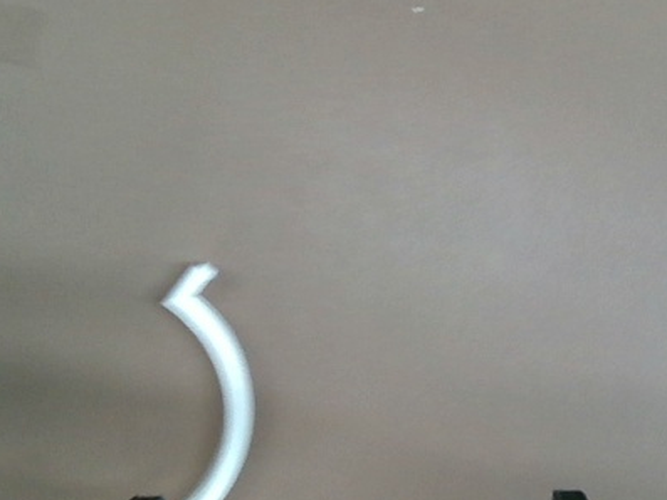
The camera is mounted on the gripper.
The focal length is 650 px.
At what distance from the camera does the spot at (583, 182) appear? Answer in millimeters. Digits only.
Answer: 413
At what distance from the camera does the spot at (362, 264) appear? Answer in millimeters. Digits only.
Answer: 387
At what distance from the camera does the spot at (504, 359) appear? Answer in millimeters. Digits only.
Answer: 406
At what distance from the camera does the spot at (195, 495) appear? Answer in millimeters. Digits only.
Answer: 366
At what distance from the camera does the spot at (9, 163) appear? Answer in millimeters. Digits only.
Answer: 351
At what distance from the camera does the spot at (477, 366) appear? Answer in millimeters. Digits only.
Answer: 403
